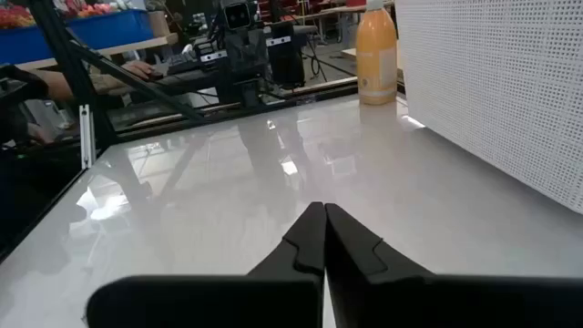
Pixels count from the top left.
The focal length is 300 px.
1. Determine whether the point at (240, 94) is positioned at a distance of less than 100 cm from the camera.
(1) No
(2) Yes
2
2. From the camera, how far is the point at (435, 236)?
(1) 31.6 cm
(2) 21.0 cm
1
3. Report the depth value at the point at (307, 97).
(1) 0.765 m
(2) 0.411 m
1
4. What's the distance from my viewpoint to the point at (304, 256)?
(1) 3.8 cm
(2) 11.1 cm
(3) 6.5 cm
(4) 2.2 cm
3
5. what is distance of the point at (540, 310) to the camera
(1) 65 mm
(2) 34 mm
2
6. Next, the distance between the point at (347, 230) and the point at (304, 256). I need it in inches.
0.8 in
